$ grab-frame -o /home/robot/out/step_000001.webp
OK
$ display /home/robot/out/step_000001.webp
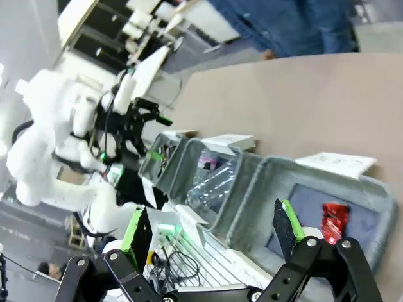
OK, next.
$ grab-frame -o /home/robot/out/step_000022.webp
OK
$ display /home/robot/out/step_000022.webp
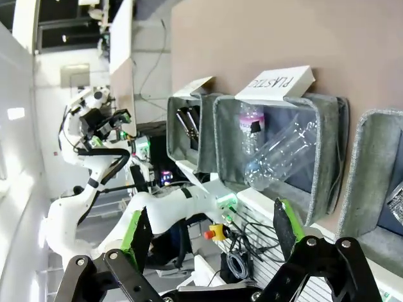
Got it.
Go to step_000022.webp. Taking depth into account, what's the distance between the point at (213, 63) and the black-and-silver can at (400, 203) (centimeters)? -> 60.5 cm.
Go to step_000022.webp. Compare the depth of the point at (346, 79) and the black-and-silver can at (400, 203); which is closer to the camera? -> The black-and-silver can at (400, 203).
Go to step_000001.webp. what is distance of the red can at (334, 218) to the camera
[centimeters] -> 37.8 cm.
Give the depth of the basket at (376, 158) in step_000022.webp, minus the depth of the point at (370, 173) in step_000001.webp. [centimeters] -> -8.9 cm.
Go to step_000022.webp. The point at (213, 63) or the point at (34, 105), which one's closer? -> The point at (213, 63).
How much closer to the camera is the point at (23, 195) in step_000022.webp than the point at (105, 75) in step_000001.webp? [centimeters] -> 192.1 cm.
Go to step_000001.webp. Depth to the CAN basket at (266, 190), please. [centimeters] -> 50.3 cm.
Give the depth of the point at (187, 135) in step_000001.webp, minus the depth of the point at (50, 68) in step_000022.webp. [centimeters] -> -319.5 cm.
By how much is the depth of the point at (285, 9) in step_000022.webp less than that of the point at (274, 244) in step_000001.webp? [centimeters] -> 7.4 cm.
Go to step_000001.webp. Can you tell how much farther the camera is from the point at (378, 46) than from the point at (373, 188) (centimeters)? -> 79.1 cm.
